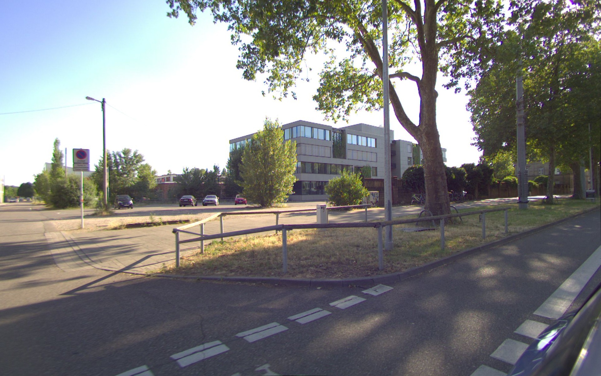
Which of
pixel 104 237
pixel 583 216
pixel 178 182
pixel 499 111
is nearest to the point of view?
pixel 104 237

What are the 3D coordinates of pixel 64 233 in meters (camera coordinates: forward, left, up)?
(11.64, 8.70, -1.77)

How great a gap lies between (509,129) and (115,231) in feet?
89.9

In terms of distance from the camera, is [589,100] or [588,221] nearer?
[588,221]

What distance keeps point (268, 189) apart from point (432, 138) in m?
22.3

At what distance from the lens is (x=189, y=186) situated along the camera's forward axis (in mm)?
61071

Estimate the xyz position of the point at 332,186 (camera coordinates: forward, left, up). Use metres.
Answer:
(21.28, -2.45, -0.12)

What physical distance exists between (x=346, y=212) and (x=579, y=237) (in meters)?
10.6

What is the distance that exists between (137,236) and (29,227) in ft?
25.4

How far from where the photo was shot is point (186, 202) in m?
40.1

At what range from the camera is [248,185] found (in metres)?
34.6

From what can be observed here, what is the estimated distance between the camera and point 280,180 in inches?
1344

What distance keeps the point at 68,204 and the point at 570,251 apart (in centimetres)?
5077

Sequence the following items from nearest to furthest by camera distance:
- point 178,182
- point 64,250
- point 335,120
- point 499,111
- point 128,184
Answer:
point 64,250, point 335,120, point 499,111, point 128,184, point 178,182

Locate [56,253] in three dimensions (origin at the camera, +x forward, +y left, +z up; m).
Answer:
(8.19, 6.33, -1.73)

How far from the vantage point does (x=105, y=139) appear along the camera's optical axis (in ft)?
76.9

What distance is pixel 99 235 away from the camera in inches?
430

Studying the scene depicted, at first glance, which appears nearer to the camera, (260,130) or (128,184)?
(260,130)

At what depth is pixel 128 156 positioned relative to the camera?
55047 millimetres

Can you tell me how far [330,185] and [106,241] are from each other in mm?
14794

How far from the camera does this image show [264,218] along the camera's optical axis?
620 inches

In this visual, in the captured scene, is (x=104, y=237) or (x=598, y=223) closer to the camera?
(x=104, y=237)

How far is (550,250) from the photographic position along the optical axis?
7236mm
